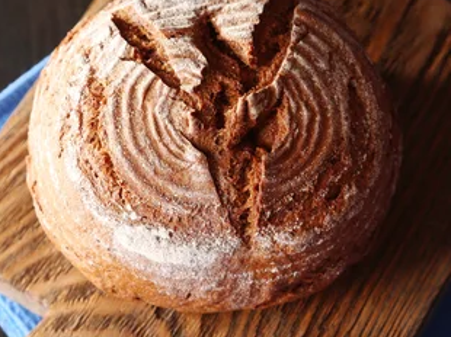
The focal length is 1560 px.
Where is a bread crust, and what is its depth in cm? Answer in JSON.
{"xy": [211, 143], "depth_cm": 84.2}
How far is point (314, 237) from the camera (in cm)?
85.0
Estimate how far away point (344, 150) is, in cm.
84.7
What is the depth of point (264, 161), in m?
0.834
